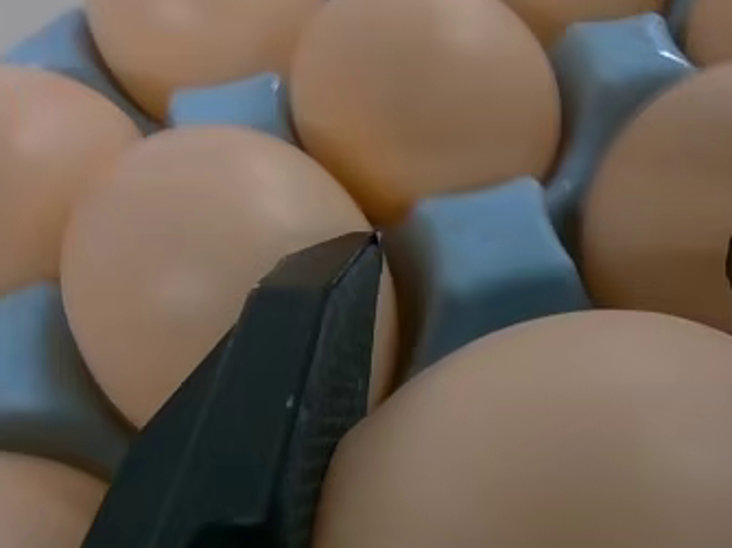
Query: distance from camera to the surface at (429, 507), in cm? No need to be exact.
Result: ~7 cm
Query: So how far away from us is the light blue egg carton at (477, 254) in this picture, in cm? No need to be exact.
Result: ~11 cm
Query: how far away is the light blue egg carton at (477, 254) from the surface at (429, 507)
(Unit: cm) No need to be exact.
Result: ~5 cm
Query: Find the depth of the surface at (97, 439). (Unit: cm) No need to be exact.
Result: ~11 cm
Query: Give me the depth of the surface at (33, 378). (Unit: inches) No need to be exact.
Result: ~4 in
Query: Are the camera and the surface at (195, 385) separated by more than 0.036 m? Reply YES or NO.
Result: YES
